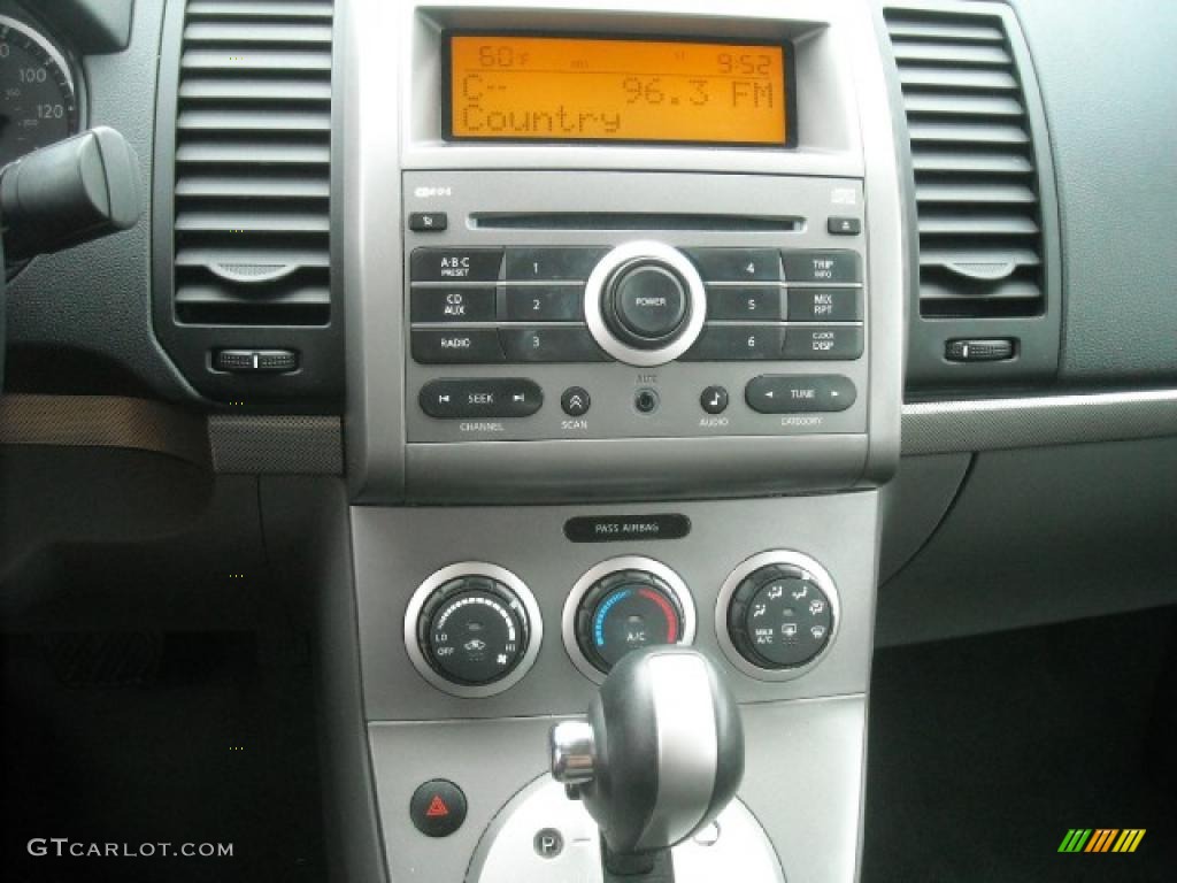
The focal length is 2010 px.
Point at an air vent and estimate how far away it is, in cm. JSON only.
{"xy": [971, 163], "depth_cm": 86.7}
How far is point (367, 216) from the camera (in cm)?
74.2
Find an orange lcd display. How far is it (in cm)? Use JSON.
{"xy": [617, 91], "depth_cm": 76.4}
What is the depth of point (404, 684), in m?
0.79
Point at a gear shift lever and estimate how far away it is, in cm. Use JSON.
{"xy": [653, 754], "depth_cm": 67.2}
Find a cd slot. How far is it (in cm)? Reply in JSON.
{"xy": [635, 222], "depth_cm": 75.1}
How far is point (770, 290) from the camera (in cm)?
76.0
